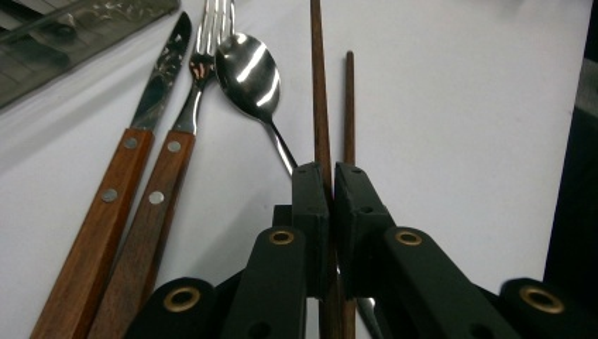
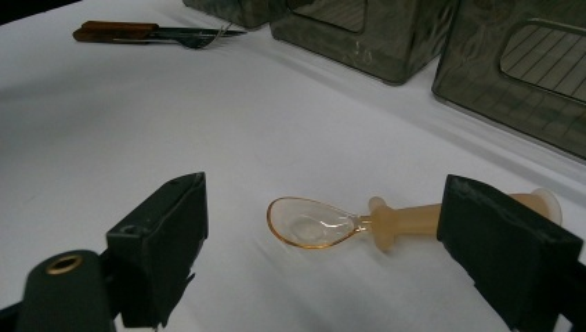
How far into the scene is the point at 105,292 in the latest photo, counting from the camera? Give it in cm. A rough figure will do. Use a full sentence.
Measured from the camera, the point at 105,292 in the latest photo is 5 centimeters away.

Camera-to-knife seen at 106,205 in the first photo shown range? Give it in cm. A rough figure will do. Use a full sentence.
Along the camera's viewing axis, the knife seen at 106,205 in the first photo shown is 12 centimeters out.

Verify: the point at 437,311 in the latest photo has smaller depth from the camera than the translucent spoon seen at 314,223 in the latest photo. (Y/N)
Y

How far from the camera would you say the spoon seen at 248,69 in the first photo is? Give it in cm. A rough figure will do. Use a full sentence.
Measured from the camera, the spoon seen at 248,69 in the first photo is 17 centimeters away.

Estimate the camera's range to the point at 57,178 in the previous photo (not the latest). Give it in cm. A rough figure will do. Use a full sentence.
The point at 57,178 in the previous photo (not the latest) lies at roughly 14 centimeters from the camera.

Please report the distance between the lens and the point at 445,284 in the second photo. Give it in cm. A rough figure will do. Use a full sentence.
The distance between the lens and the point at 445,284 in the second photo is 13 centimeters.

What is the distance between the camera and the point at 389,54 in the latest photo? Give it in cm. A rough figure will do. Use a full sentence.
Looking through the camera, the point at 389,54 in the latest photo is about 21 centimeters away.

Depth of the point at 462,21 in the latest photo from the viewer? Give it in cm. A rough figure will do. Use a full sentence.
The estimated depth of the point at 462,21 in the latest photo from the camera is 17 centimeters.

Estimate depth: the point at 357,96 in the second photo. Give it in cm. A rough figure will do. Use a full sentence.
The z-distance from the camera to the point at 357,96 in the second photo is 22 centimeters.

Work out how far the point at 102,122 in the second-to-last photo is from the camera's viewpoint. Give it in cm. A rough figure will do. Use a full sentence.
The camera is separated from the point at 102,122 in the second-to-last photo by 16 centimeters.

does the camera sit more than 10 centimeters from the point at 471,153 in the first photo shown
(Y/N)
Y

